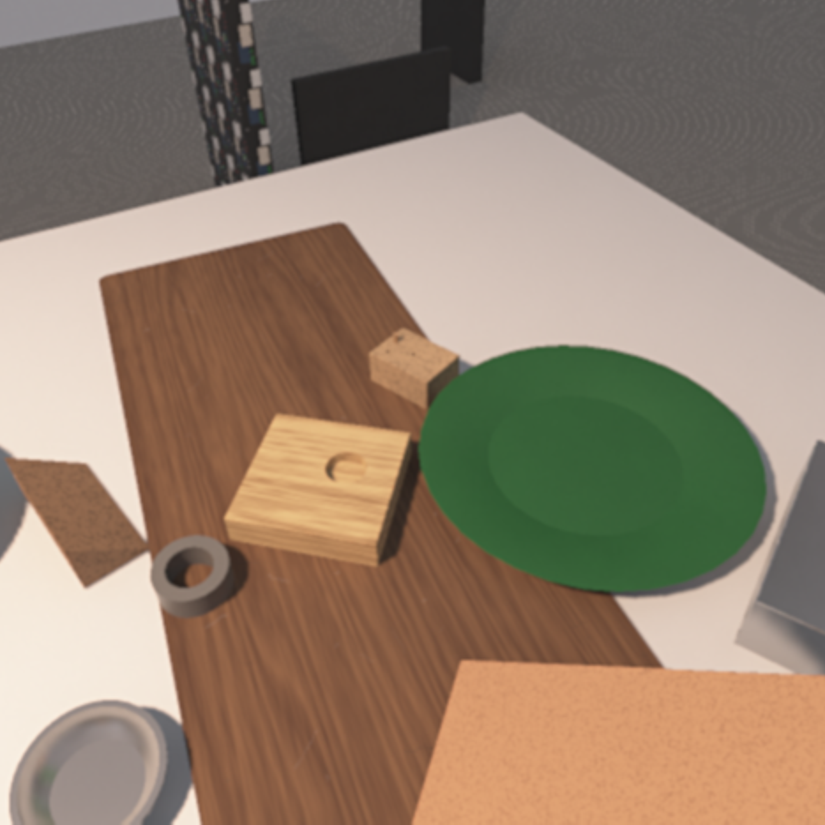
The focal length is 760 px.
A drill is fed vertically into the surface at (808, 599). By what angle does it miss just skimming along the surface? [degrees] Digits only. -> 90
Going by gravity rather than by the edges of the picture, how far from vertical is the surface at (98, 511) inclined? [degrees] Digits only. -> 50
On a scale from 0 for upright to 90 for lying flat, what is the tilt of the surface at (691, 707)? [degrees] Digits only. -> 63
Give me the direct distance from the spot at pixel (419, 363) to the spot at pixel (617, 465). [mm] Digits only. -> 172
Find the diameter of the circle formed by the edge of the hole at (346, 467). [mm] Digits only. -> 30
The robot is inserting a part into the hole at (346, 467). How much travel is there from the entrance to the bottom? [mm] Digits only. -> 9
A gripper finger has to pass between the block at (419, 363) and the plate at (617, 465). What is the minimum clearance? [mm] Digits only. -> 5
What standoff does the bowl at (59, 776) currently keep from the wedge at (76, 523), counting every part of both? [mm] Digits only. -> 94
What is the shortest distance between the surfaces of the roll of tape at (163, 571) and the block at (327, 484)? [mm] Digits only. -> 15
